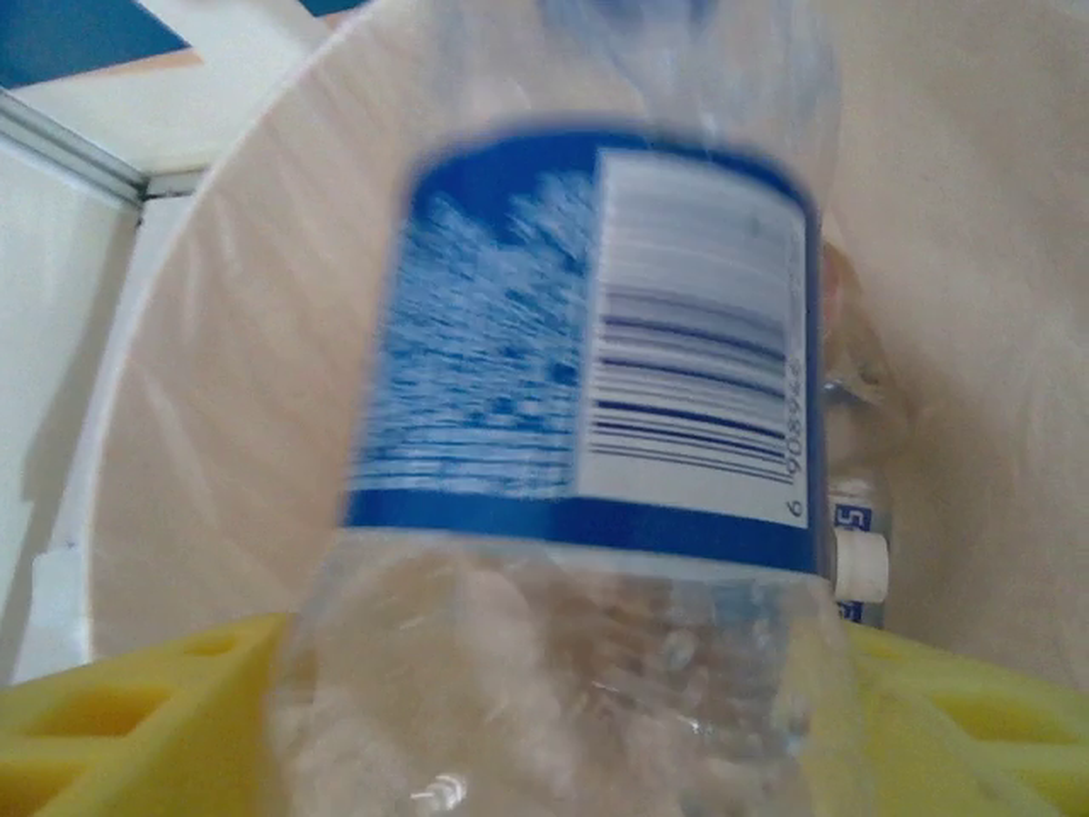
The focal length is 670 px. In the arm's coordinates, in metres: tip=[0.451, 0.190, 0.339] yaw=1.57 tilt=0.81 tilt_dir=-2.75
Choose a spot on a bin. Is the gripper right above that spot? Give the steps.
Bin: at (205, 392)
Where the gripper would land: (550, 647)
Gap right in the image ≈ -0.133 m
Gap up in the image ≈ 0.066 m
Image right, in the arm's axes = (cos(yaw), sin(yaw)) = (cos(1.57), sin(1.57)) = (0.001, 1.000)
Image up, in the arm's axes = (-sin(yaw), cos(yaw)) = (-1.000, 0.001)
Move = gap right × image right + gap up × image up = -0.133 × (0.001, 1.000) + 0.066 × (-1.000, 0.001) = (-0.066, -0.133) m
Goal = tip + move = (0.451, 0.190) + (-0.066, -0.133) = (0.385, 0.057) m
Length of the move = √((-0.066)² + (-0.133)²) = 0.148 m
Lined up (within 0.02 m)? 0.148 ≥ 0.02, so no
